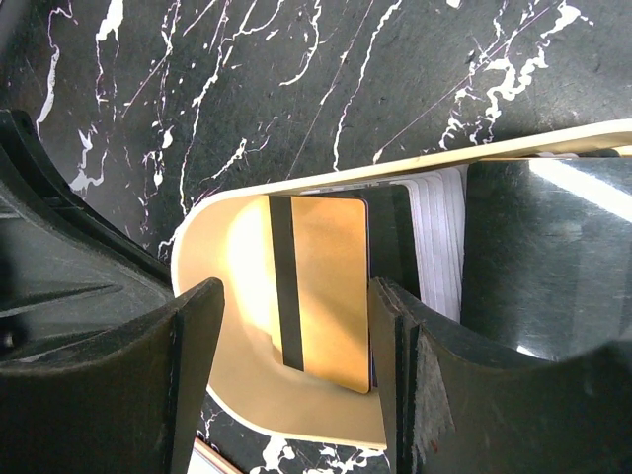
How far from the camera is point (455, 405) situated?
0.069 metres

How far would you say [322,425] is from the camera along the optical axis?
0.158 meters

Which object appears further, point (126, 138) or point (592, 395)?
point (126, 138)

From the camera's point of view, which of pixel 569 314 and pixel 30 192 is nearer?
pixel 569 314

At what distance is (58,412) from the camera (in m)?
0.050

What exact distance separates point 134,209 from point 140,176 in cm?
2.1

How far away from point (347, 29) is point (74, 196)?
15.0cm

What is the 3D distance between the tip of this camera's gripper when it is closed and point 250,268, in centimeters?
3.9

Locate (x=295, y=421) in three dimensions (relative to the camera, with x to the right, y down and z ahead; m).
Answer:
(-0.009, 0.075, 0.162)

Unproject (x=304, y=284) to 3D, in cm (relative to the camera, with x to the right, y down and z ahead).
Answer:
(-0.5, 1.9, 16.6)

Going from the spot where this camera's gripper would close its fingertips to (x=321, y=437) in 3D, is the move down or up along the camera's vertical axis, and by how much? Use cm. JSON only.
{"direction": "down", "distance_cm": 6.2}

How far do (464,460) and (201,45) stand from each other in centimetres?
19.1

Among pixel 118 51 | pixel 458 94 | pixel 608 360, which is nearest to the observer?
pixel 608 360

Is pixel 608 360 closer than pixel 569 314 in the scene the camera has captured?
Yes

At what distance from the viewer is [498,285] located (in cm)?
13.2

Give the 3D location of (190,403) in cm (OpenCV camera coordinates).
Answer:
(-3.5, 4.5, 10.6)

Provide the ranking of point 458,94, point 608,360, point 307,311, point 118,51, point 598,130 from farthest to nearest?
point 118,51
point 307,311
point 458,94
point 598,130
point 608,360

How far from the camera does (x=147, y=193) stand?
0.707 feet

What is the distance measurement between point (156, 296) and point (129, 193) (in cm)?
7.3

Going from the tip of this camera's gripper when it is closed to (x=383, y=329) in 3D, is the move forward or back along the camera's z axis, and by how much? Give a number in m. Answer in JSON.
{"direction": "back", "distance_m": 0.022}

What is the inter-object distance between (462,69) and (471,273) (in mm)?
75

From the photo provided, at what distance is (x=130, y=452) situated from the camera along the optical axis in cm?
7.1

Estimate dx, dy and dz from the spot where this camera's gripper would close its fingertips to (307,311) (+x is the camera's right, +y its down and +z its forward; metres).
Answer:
(0.004, 0.014, 0.019)

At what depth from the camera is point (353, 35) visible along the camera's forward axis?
0.154m

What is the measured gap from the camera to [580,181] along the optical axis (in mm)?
116

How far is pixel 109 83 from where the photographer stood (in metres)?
0.209

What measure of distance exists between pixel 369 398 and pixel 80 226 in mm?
153
